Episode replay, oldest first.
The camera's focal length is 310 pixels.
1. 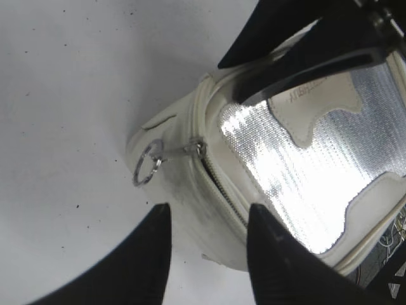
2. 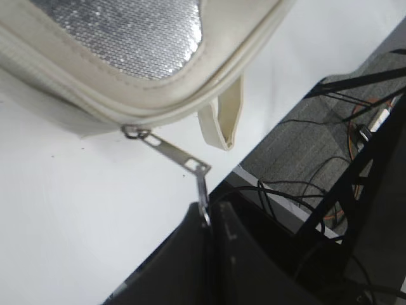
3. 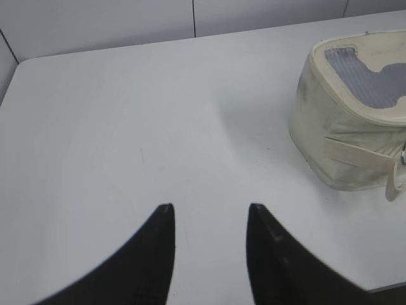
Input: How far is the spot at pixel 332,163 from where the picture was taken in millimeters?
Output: 402
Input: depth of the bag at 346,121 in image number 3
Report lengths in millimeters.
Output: 347
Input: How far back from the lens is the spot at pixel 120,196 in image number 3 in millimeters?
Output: 432
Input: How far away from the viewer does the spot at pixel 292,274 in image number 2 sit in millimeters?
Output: 441
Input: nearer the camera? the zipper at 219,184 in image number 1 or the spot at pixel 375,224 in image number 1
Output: zipper at 219,184 in image number 1
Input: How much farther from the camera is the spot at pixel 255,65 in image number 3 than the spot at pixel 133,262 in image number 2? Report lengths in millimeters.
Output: 341
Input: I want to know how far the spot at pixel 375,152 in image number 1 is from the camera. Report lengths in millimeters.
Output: 227
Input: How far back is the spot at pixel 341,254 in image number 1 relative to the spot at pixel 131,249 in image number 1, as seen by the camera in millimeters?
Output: 114
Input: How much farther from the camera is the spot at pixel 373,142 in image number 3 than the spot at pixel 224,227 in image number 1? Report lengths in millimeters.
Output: 177
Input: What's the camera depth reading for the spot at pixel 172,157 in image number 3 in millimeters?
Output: 473
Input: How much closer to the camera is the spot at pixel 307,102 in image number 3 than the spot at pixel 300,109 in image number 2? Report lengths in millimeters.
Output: 1058
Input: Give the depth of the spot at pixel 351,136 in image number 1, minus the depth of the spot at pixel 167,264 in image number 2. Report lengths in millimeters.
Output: 141
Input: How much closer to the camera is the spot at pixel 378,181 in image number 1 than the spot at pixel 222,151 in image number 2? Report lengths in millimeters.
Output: 92
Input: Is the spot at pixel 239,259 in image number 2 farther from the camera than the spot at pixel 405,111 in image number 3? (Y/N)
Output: N
